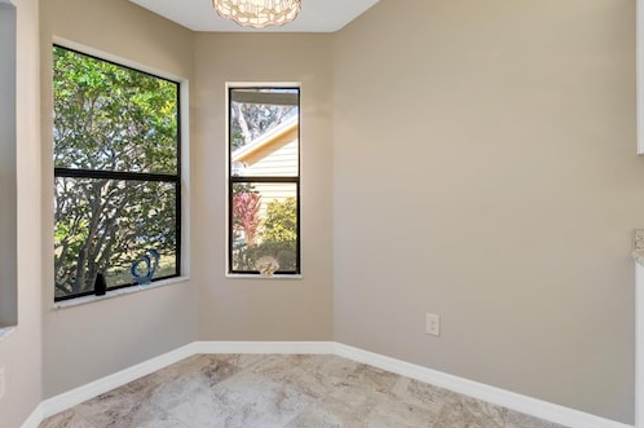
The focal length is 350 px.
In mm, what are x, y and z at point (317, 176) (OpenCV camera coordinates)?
(-48, -299, 2777)

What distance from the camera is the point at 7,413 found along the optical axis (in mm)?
1561

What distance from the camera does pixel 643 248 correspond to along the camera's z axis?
181cm

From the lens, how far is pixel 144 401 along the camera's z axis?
6.75 ft

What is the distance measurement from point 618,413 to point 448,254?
3.51 ft

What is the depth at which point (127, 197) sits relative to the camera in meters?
2.36

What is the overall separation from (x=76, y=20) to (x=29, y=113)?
2.26 feet

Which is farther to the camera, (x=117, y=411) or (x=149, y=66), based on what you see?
(x=149, y=66)

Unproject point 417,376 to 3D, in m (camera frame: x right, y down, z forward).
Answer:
(0.62, 1.08, 2.44)

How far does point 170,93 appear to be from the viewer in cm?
259

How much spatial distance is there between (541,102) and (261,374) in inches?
93.7

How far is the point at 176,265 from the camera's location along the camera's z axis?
2695 millimetres

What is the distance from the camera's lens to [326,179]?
2.78 meters

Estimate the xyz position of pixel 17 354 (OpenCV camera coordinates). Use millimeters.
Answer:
(-1507, 696, 1636)

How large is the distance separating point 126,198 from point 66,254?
1.65ft

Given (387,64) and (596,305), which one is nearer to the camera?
(596,305)

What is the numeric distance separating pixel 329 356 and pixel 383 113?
1873 millimetres

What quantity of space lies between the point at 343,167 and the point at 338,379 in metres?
1.50

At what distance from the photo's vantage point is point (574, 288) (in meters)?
1.97

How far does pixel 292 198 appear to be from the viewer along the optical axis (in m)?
2.85
